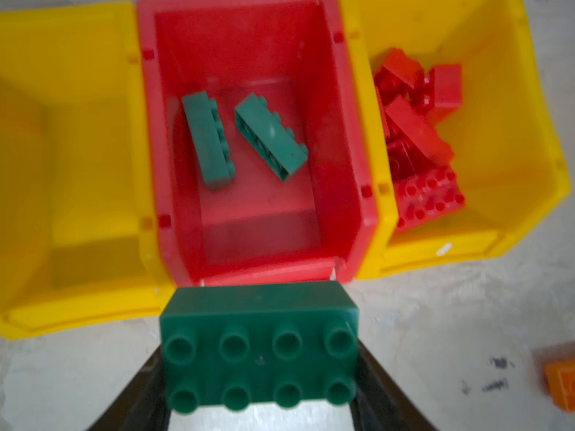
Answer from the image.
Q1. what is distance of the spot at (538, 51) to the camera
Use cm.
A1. 27.1cm

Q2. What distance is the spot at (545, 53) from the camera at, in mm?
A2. 272mm

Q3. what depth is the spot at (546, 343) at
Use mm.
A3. 248mm

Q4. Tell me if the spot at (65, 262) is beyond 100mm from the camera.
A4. yes

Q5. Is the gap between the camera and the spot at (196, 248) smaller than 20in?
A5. yes

